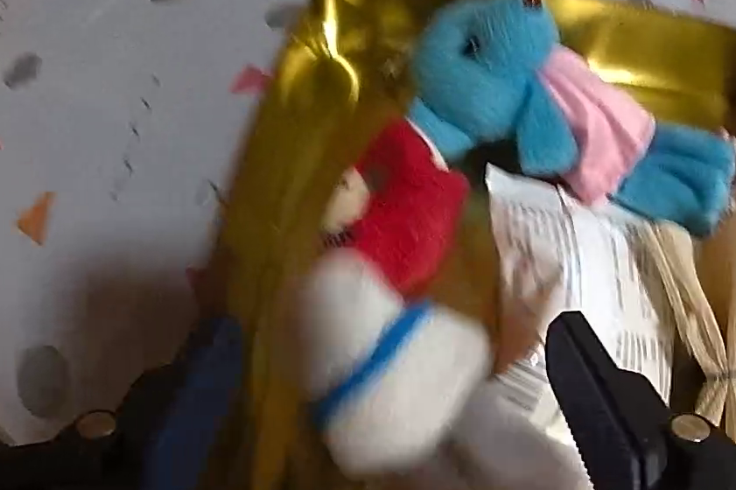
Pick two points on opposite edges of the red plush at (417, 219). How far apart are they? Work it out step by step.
Actual size ≈ 4.5 cm
Endpoints: (357, 170), (451, 246)
Size in the image = sqrt((451 - 357)^2 + (246 - 170)^2) = 121 px
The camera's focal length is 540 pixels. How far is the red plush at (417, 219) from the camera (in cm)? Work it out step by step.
Distance = focal length * actual size / size in the image = 540 * 4.5 / 121 = 20.1 cm
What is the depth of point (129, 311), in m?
0.195
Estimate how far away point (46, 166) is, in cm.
24.1
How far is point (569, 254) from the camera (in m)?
0.175
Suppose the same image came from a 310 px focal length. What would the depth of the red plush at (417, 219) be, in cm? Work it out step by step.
Distance = focal length * actual size / size in the image = 310 * 4.5 / 121 = 11.5 cm
